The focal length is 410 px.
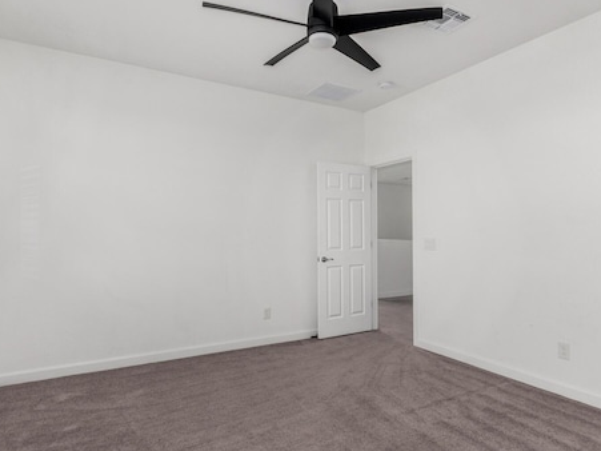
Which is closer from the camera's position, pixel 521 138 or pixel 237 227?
pixel 521 138

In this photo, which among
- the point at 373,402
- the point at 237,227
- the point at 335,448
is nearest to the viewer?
the point at 335,448

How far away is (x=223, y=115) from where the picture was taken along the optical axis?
14.7ft

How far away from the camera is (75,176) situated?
12.4 ft

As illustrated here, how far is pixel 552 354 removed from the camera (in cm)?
313

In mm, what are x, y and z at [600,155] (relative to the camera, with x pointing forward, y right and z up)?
(2879, 2177, 507)

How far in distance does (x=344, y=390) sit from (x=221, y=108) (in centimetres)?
308

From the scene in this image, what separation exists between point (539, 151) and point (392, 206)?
231 inches

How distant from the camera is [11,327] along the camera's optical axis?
3.51 metres

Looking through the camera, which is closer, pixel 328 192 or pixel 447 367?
pixel 447 367

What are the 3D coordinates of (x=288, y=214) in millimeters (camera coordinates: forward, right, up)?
(4807, -132, 129)

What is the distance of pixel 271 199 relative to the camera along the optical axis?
471cm

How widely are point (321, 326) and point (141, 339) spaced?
195 centimetres

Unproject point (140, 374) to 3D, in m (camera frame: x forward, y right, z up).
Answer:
(3.69, -1.41, -1.32)

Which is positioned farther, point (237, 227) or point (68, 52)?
point (237, 227)

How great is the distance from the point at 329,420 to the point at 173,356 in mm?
2022

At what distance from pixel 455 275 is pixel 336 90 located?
7.72ft

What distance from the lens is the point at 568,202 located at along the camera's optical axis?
3066 mm

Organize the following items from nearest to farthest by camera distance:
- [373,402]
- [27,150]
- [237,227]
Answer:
[373,402] → [27,150] → [237,227]

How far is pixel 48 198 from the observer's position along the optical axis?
3.67 m

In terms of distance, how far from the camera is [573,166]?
3.04 metres

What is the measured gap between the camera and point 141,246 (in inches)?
158

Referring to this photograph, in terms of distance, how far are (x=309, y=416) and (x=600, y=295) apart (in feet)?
7.39
